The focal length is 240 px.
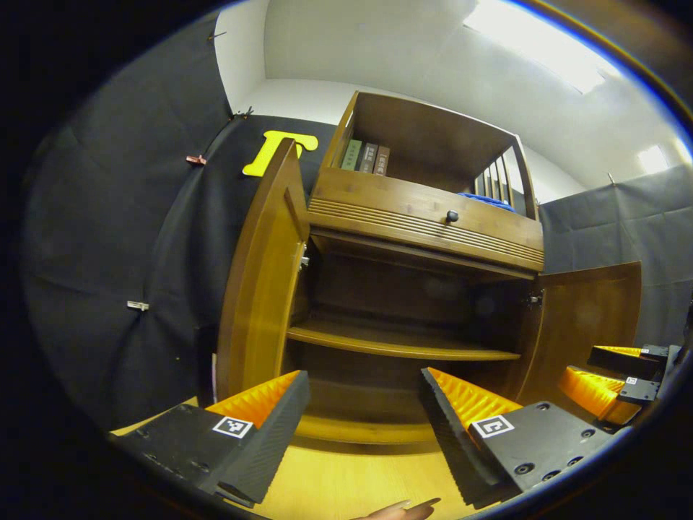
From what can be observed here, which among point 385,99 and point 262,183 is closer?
point 262,183

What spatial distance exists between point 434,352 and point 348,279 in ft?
1.24

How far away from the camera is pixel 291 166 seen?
202mm

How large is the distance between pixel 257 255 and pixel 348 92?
64.16 inches

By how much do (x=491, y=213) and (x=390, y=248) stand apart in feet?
0.85

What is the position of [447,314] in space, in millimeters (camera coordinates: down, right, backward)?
(215, 346, -724)

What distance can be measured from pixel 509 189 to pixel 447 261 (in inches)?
18.45

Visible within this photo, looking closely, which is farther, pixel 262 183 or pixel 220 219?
pixel 220 219

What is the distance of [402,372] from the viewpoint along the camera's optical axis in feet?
2.30

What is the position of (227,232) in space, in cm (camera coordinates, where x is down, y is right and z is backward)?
(-12.4, -47.3, -82.0)

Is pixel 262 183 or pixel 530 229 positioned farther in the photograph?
pixel 530 229

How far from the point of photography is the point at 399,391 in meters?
0.69

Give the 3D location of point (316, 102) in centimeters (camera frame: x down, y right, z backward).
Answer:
(-108.1, -20.1, -109.1)

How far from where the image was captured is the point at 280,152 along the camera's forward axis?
174 mm

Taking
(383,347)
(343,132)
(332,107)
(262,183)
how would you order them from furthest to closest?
(332,107)
(343,132)
(383,347)
(262,183)

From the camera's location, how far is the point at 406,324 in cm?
71.3

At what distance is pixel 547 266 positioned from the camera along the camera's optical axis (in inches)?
34.10

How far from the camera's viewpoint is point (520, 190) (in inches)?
38.31

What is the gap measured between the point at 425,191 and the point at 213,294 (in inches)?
32.14

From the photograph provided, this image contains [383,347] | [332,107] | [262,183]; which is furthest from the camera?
[332,107]

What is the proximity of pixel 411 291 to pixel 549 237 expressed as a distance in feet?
3.27

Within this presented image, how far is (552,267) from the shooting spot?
835mm

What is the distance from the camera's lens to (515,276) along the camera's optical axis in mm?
423
